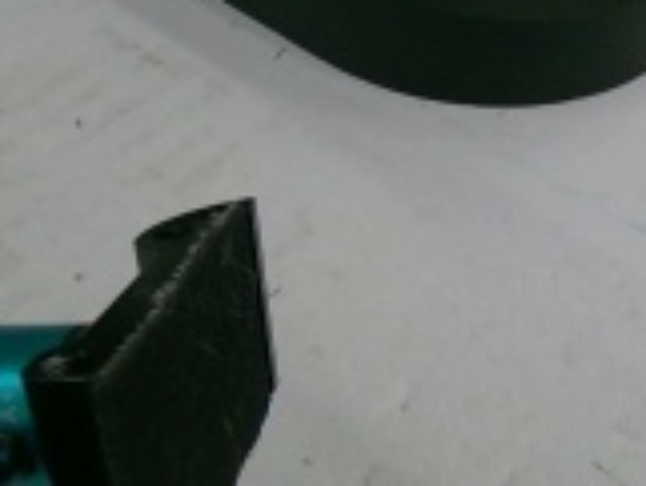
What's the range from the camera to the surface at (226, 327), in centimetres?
I'd say 10.4 cm.
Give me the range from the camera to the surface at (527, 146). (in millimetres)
It's 239 mm away.
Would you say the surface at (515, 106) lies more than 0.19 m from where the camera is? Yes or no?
Yes
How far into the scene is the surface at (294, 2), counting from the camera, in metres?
Close to 0.260 m.
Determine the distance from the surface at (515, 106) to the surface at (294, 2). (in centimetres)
I'd say 6.9 cm.
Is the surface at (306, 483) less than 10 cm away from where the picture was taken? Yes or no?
No
